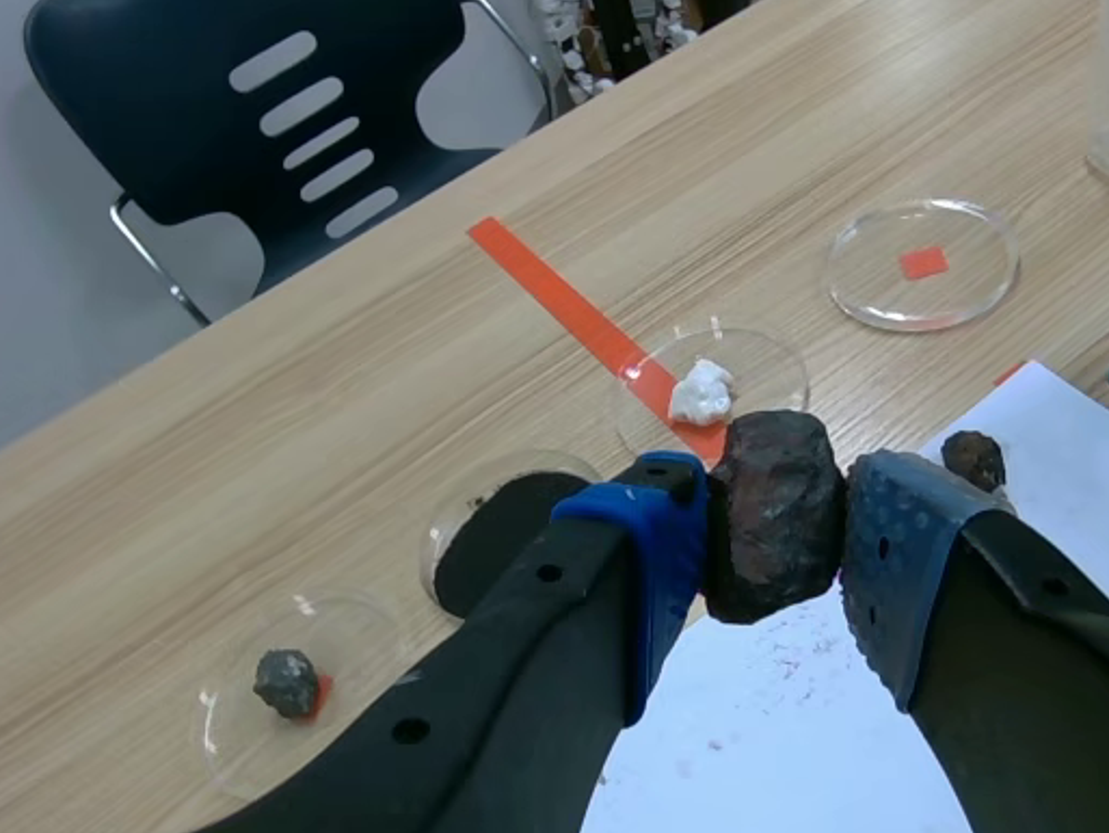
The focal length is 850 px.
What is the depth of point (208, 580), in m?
0.400
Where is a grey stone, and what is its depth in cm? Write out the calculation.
Pixel: (775, 544)
Edges: (710, 514), (844, 520)
Apparent span = sqrt((844 - 710)**2 + (520 - 514)**2) = 134 px
Actual span ~ 2.0 cm
Depth = focal length * actual span / apparent span = 850 * 2.0 / 134 = 12.7 cm
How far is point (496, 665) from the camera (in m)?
0.087
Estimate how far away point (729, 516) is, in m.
0.127
